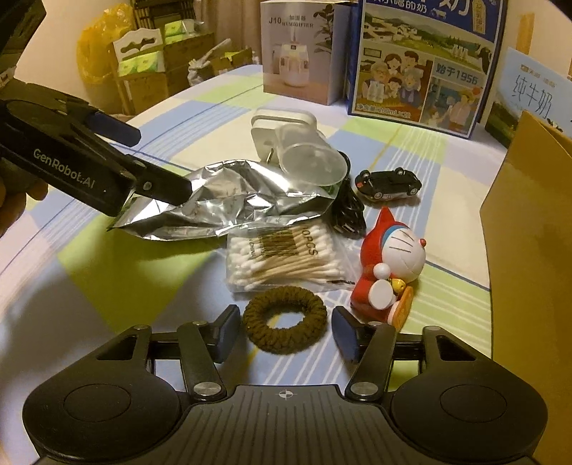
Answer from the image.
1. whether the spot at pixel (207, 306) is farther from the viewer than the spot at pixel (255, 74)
No
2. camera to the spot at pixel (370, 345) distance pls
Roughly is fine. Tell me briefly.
About 3 inches from the camera.
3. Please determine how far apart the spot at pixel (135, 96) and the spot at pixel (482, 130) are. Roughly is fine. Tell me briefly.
I get 52 inches.
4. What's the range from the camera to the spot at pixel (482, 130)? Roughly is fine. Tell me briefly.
Looks like 15 inches.
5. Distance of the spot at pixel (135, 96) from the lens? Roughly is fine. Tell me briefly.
Depth: 38 inches.
